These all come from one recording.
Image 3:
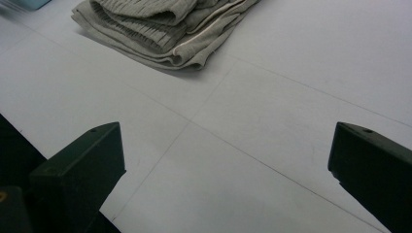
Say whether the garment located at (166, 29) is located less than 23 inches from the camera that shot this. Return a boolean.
true
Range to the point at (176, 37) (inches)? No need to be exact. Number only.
9
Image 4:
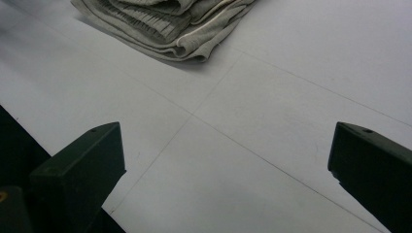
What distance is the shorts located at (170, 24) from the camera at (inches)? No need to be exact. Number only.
9
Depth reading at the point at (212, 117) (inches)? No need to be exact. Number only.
8
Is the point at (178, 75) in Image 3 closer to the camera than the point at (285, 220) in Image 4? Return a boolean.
false
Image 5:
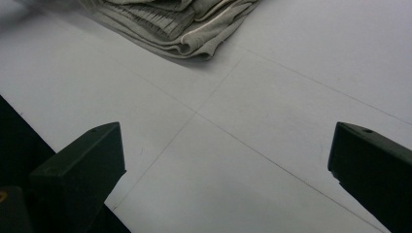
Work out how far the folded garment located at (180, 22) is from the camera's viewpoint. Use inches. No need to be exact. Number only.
9
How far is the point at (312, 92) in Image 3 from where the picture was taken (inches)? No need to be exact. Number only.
8
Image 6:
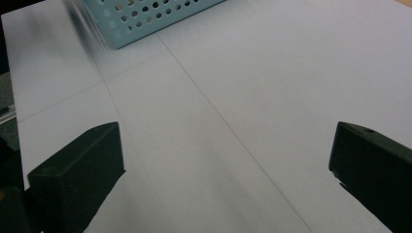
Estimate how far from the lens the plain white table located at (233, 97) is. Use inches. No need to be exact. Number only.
9
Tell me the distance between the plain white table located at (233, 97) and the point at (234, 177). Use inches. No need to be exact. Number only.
3
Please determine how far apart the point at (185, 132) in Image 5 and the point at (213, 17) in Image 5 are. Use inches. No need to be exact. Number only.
5
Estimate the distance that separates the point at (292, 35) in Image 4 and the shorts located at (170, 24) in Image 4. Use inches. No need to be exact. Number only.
5
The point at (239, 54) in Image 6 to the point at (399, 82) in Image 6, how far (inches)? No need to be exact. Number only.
7
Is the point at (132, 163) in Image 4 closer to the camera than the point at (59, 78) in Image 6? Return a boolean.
true
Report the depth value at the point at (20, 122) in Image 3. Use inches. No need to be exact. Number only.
9
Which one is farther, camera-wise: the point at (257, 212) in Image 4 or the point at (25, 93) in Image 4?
point at (25, 93) in Image 4
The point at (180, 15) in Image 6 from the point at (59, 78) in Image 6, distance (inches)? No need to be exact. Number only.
7
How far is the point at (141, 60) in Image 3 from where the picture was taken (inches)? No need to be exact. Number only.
10
